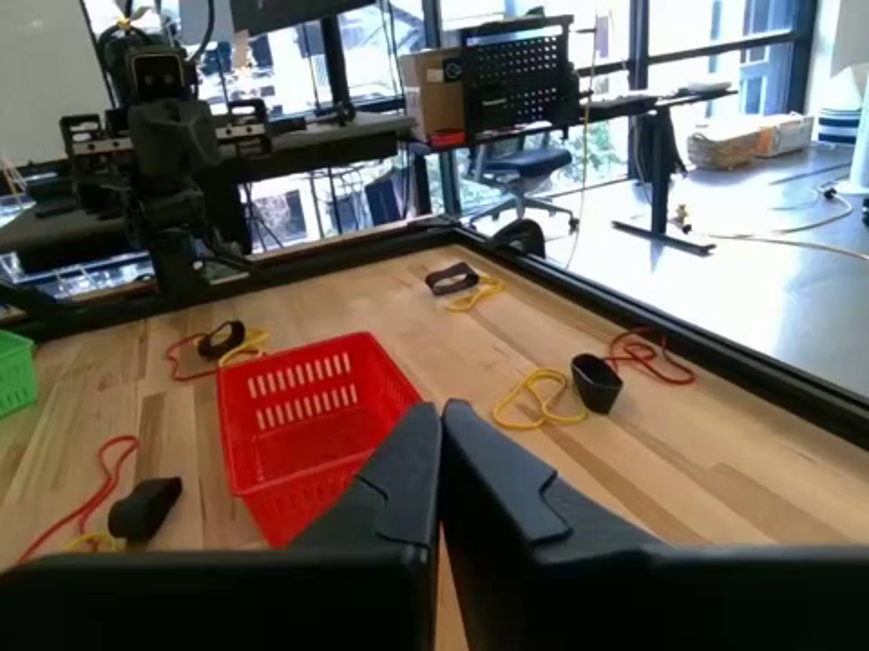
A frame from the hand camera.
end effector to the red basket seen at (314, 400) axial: 29.2 centimetres.
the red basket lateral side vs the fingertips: Left.
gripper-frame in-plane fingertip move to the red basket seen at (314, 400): 6.7 centimetres left; 14.6 centimetres down.
